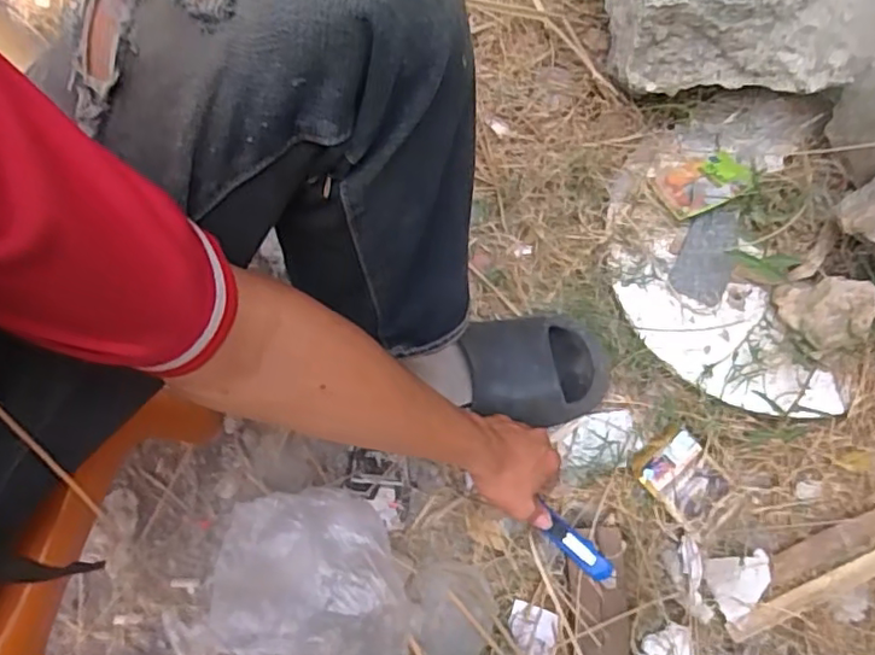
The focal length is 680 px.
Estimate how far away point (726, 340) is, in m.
0.728
